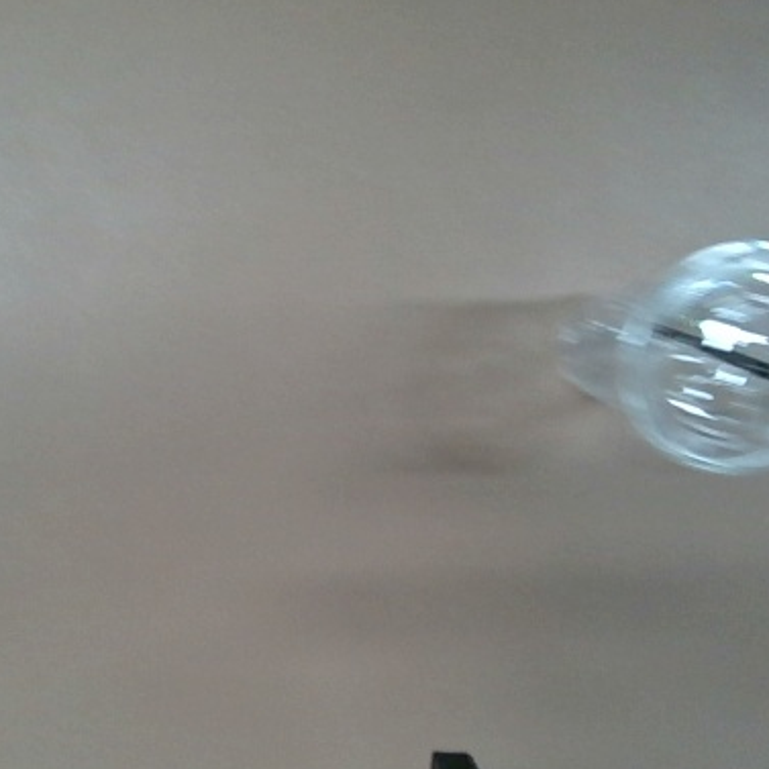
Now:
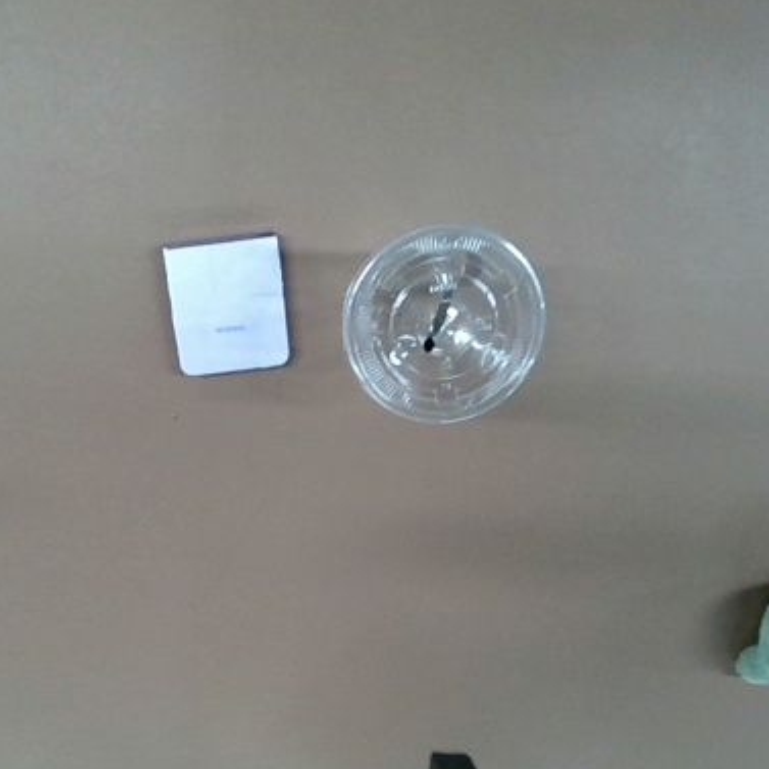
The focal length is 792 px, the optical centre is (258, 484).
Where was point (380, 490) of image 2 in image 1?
[587, 559]
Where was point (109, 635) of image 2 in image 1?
[279, 750]
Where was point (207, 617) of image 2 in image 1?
[393, 720]
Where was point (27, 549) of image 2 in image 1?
[185, 658]
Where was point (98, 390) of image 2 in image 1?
[267, 469]
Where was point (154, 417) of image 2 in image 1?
[330, 495]
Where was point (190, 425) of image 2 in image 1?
[372, 501]
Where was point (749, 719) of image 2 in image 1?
out of view
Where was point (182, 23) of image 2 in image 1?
[357, 64]
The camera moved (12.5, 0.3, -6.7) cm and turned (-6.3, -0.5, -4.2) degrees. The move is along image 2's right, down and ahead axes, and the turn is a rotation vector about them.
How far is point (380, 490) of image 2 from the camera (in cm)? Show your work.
Same point in image 1: (587, 559)
Lens distortion: small
Corrected for the turn = (587, 559) rotated by (6.3, 0.5, 4.2) degrees = (590, 496)
Parallax in x = 590 − 380 = 210 px
Pixels from centre = 590 − 258 = 332 px
Depth = (focal length × move right − pixels from centre × move ahead) ÷ parallax = (792 × 12.5 − 332 × (-6.7)) ÷ 210 = (9900 − (-2224.4)) ÷ 210 = 12124.4 ÷ 210 = 57.7 cm
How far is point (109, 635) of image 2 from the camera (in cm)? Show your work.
Same point in image 1: (279, 750)
Lens distortion: small
Corrected for the turn = (279, 750) rotated by (6.3, 0.5, 4.2) degrees = (269, 657)
Parallax in x = 269 − 109 = 160 px
Pixels from centre = 269 − 258 = 11 px
Depth = (focal length × move right − pixels from centre × move ahead) ÷ parallax = (792 × 12.5 − 11 × (-6.7)) ÷ 160 = (9900 − (-73.7)) ÷ 160 = 9973.7 ÷ 160 = 62.3 cm
